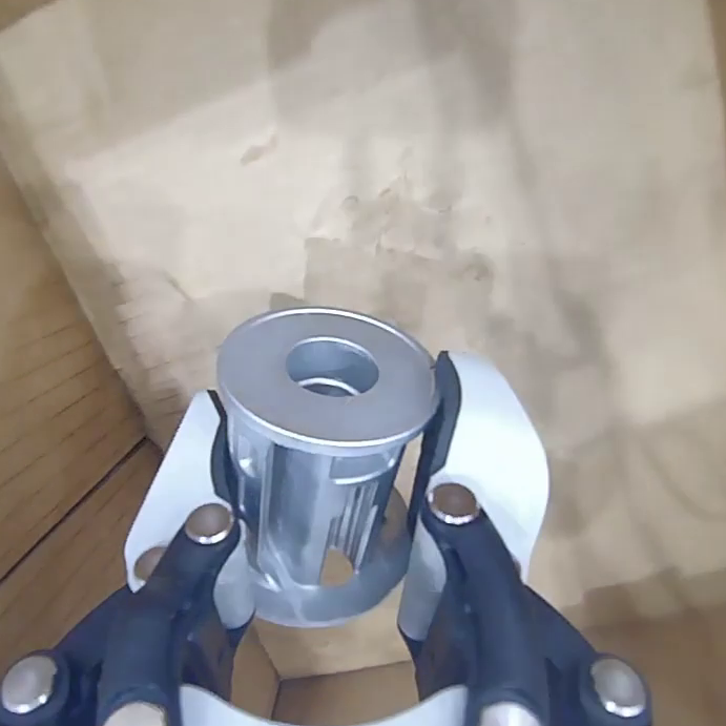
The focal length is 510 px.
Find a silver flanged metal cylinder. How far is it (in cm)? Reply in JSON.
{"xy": [298, 423], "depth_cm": 10.1}
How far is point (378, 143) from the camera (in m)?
0.162
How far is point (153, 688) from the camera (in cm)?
6.8
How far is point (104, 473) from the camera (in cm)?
19.2
